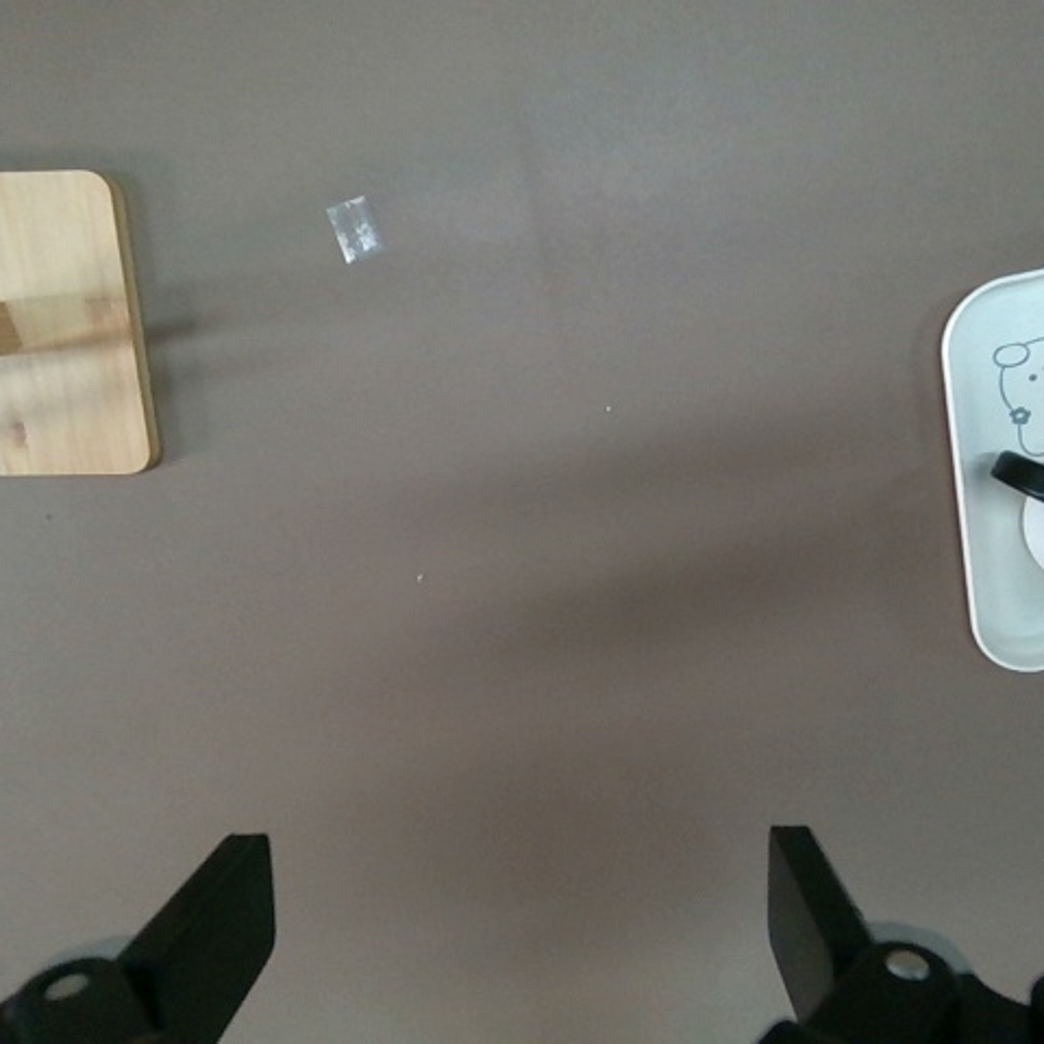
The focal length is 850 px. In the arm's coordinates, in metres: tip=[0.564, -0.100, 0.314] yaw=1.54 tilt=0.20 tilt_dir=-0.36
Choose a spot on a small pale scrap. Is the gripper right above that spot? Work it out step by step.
Small pale scrap: at (351, 216)
Spot straight below the gripper: (595, 488)
Gap right in the picture ≈ -0.126 m
Gap up in the picture ≈ 0.146 m
Picture right, in the arm's axes = (cos(yaw), sin(yaw)) = (cos(1.54), sin(1.54)) = (0.031, 1.000)
Picture up, in the arm's axes = (-sin(yaw), cos(yaw)) = (-1.000, 0.031)
Move = gap right * picture right + gap up * picture up = -0.126 * (0.031, 1.000) + 0.146 * (-1.000, 0.031) = (-0.150, -0.121) m
Target = tip + move = (0.564, -0.100) + (-0.150, -0.121) = (0.414, -0.221) m
Length of the move = sqrt((-0.150)^2 + (-0.121)^2) = 0.193 m
Lined up (within 0.02 m)? 0.193 >= 0.02, so no
